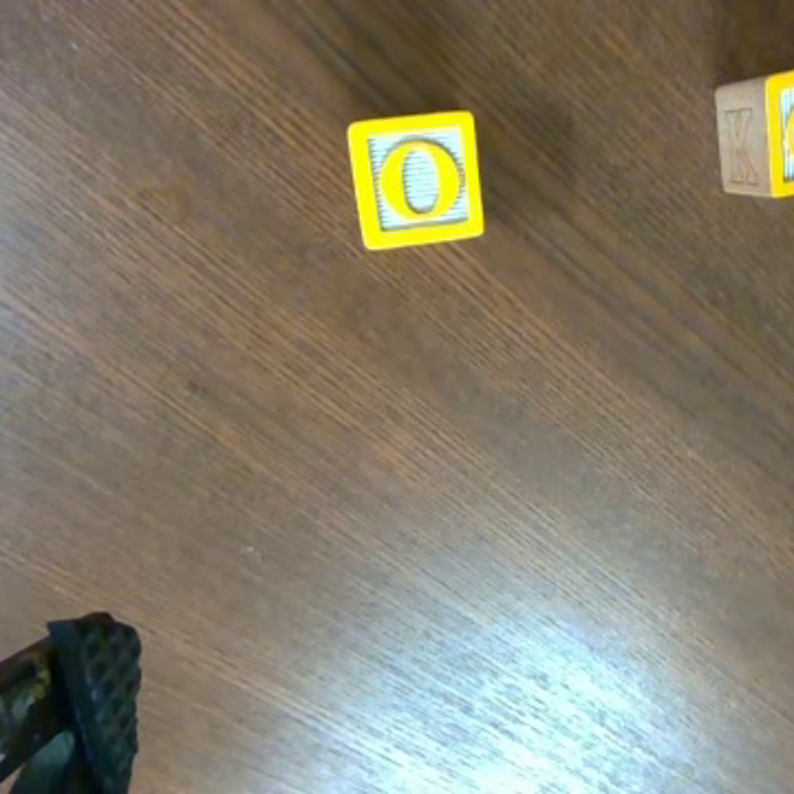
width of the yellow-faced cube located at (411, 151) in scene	3.0 cm
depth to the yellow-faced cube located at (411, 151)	17.3 cm
